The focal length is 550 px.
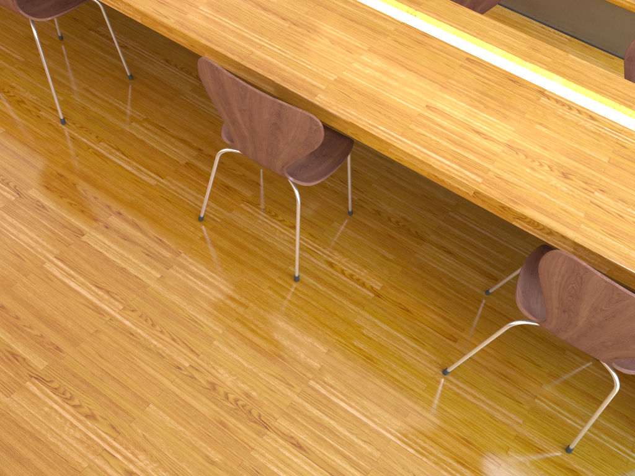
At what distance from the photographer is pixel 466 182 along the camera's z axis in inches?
54.0

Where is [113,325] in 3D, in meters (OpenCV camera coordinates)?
(-0.62, 0.27, 1.67)

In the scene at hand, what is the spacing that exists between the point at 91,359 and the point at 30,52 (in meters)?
1.48

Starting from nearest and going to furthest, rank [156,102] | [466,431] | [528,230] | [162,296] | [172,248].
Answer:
[528,230] → [466,431] → [162,296] → [172,248] → [156,102]

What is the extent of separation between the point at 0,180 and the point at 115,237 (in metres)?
0.48

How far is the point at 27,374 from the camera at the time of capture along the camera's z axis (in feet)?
5.08

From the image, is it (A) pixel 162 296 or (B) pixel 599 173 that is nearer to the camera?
(B) pixel 599 173

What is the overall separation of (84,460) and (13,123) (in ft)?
4.37

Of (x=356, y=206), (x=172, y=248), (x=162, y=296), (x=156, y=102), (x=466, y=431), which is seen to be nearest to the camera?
(x=466, y=431)

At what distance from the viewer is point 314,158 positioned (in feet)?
5.49

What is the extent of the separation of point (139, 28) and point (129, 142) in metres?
0.75

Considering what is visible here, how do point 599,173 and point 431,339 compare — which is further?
point 431,339

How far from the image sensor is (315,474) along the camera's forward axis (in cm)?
149

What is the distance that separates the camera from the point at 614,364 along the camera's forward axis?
1.35 metres

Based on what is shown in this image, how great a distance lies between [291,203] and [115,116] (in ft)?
2.64

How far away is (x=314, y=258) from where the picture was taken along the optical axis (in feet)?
6.27

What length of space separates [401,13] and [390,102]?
0.49 m

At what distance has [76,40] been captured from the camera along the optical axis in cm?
244

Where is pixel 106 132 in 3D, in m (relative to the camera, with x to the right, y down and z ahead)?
(-0.82, -0.41, 2.13)

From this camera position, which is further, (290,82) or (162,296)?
(162,296)

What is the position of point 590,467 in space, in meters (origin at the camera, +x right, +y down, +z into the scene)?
(0.79, 0.67, 1.60)

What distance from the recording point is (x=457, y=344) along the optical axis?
1787mm

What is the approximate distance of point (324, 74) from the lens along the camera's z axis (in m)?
1.55
